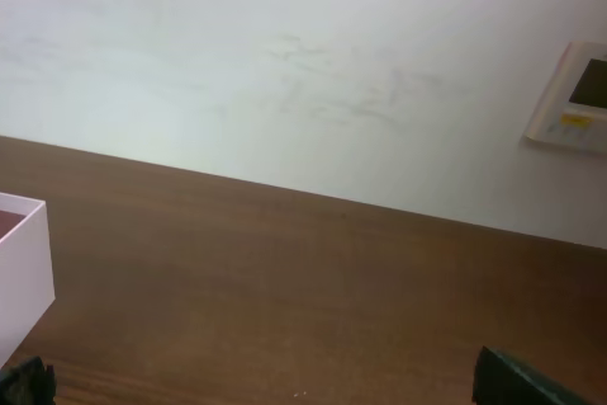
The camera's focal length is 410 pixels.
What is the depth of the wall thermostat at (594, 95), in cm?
51.0
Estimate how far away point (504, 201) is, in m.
0.620
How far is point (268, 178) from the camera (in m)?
0.631
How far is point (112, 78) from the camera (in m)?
0.578
